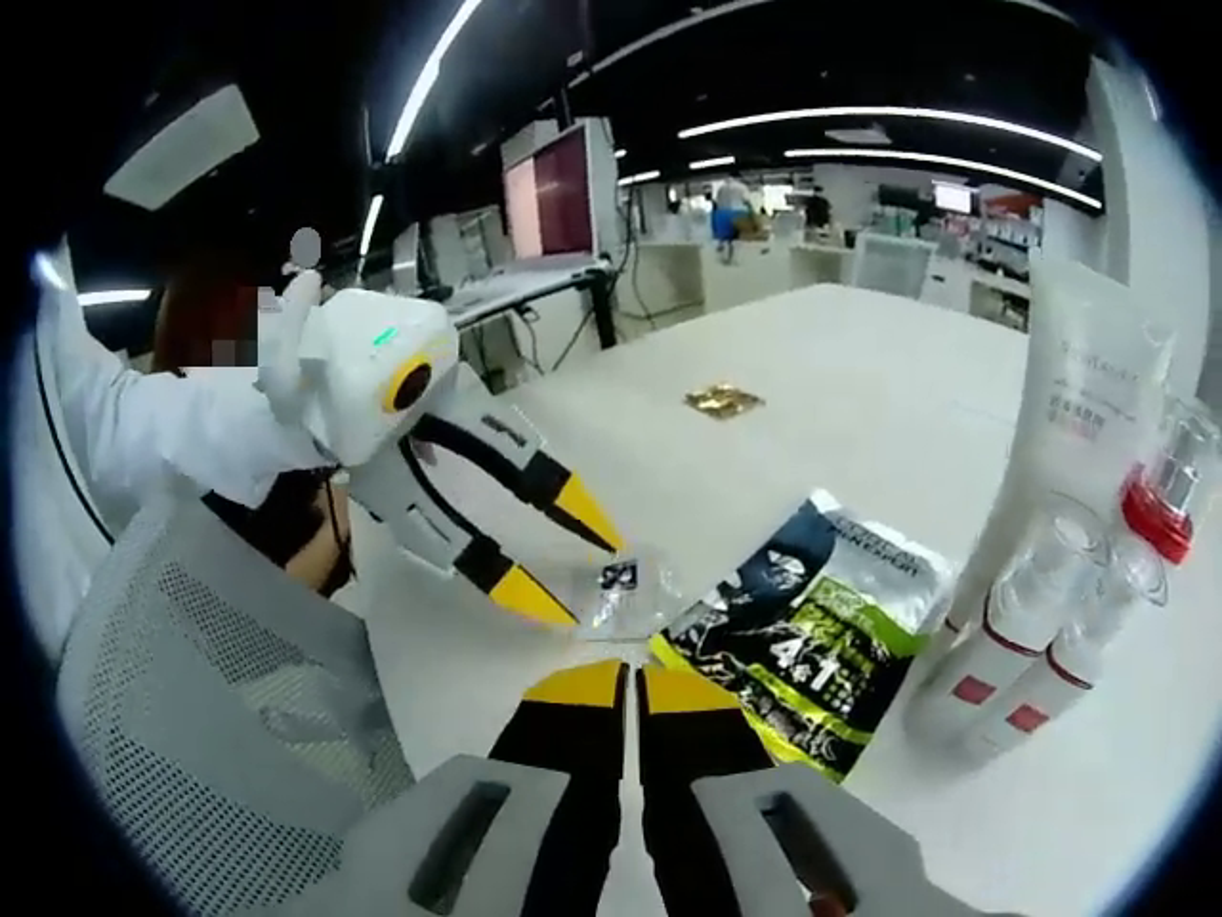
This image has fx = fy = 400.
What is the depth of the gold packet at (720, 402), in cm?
42.1
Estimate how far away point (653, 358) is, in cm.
55.0
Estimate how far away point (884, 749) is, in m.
0.12
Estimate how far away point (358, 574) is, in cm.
27.0
